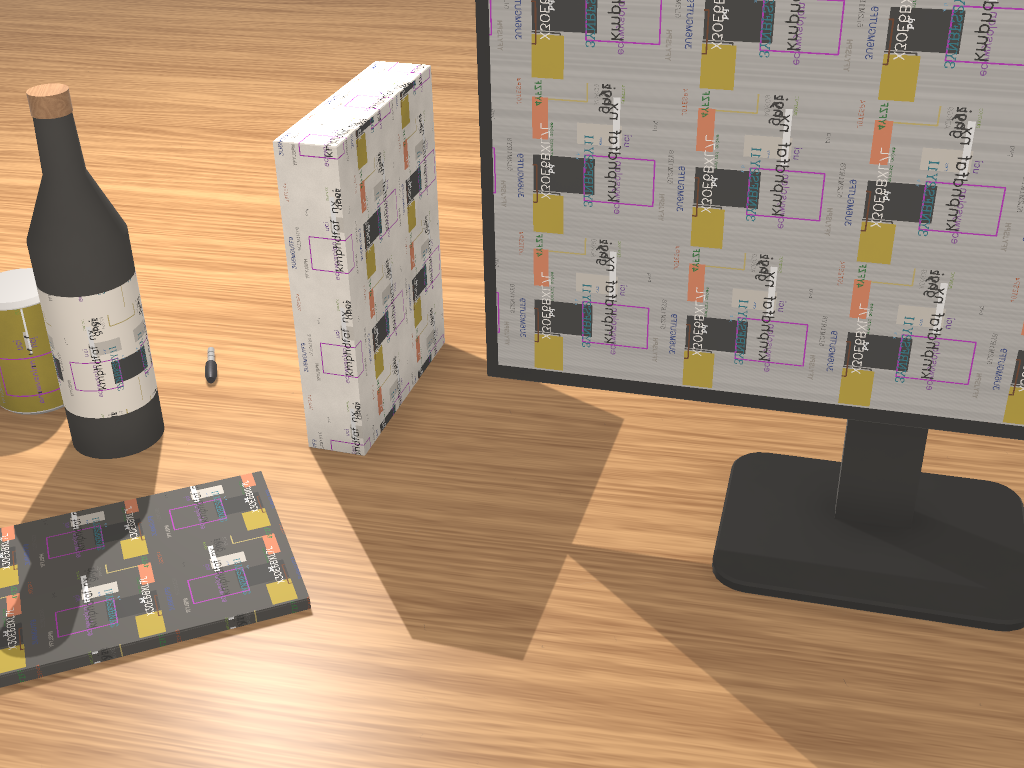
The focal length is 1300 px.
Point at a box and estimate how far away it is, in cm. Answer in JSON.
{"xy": [362, 251], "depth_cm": 100.3}
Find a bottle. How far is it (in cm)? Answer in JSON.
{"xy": [89, 294], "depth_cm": 99.5}
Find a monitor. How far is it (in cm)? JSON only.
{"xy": [780, 261], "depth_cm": 86.4}
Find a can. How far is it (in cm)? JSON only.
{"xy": [25, 348], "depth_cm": 109.6}
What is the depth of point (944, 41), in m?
0.77
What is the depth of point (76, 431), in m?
1.07
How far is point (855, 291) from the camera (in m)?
0.86
